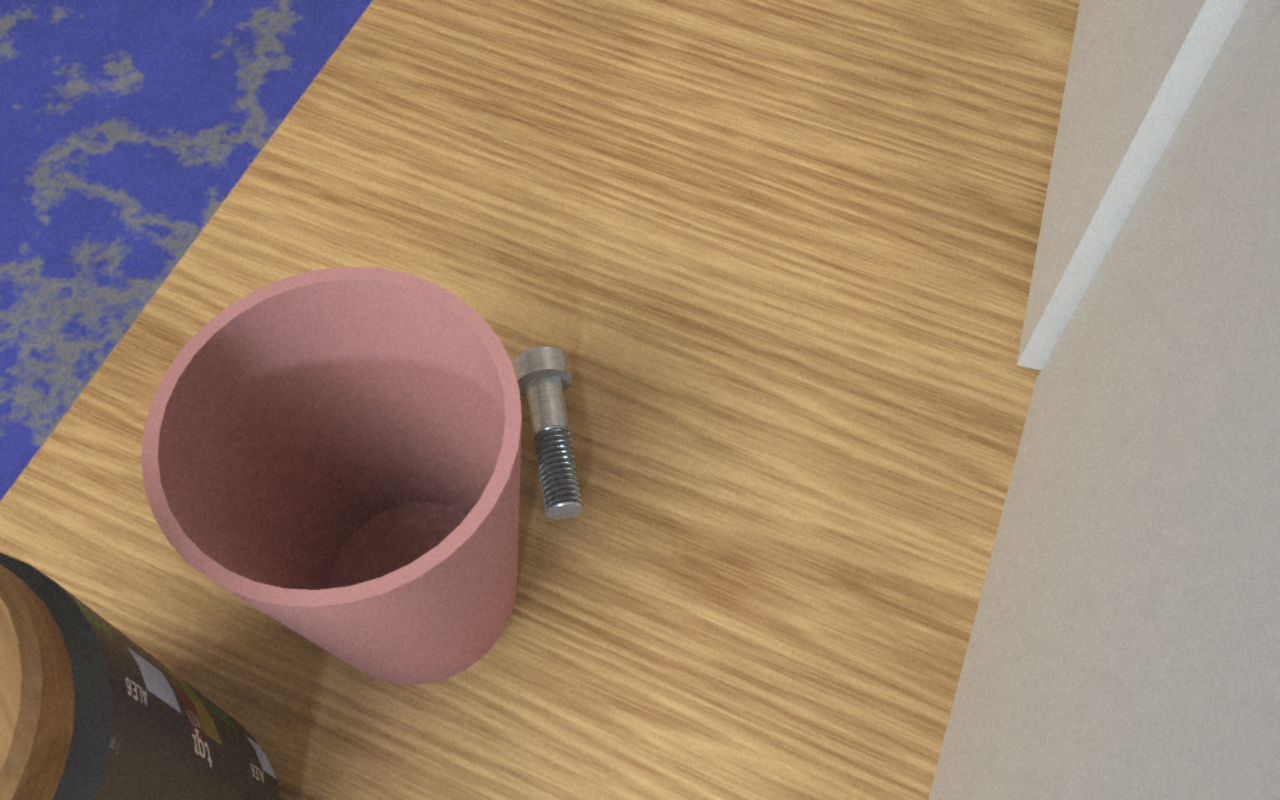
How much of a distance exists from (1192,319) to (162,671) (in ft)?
0.620

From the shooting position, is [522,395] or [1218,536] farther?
[522,395]

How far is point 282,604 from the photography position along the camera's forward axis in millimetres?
213

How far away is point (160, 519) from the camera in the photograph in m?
0.221

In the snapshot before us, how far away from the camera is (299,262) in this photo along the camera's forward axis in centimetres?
35.7

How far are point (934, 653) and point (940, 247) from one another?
0.394 feet

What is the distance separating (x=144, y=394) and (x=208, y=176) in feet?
3.350

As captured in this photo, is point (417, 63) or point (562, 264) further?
point (417, 63)

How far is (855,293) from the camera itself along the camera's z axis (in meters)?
0.349

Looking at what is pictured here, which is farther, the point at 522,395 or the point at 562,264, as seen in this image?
the point at 562,264

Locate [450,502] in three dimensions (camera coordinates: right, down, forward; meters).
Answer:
(-0.048, 0.026, 0.314)

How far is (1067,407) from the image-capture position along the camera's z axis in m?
0.267

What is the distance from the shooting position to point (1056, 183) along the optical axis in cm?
34.5

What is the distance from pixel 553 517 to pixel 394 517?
41 millimetres

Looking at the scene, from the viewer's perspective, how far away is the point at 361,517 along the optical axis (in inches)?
12.27

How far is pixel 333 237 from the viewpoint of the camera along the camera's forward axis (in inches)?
14.20

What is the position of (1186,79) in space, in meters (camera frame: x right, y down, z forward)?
(0.104, -0.061, 0.234)
